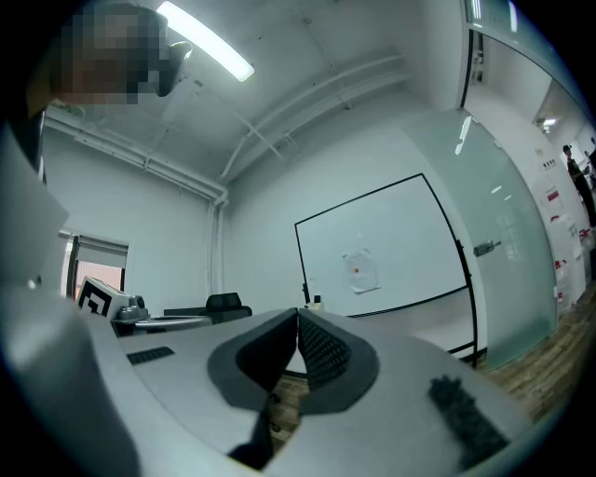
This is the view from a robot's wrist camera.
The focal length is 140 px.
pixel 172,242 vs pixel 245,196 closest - pixel 172,242
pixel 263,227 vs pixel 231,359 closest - pixel 231,359
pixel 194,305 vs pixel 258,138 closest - pixel 194,305
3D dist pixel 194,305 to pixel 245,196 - 6.5 ft
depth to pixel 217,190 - 7.2 ft
